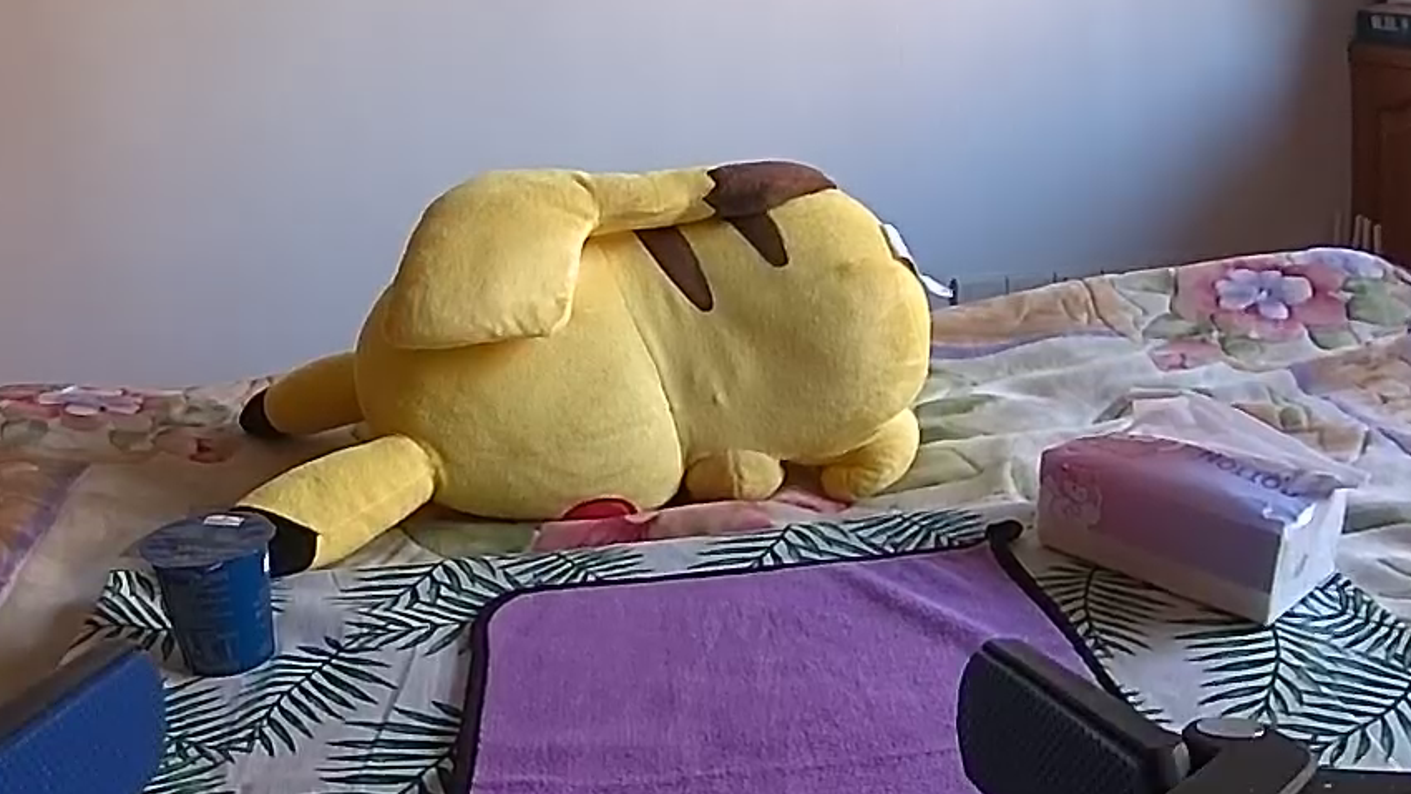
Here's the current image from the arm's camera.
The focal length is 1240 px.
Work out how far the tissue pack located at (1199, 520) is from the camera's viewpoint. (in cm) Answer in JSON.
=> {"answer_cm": 54.6}
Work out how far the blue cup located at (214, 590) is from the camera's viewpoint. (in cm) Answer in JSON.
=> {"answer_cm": 56.2}
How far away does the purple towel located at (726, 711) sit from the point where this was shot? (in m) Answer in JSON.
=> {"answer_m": 0.511}
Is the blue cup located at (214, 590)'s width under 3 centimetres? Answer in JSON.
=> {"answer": false}
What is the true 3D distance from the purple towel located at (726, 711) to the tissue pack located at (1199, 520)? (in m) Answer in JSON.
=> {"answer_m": 0.253}
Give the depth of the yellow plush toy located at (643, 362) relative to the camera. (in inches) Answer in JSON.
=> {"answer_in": 30.5}
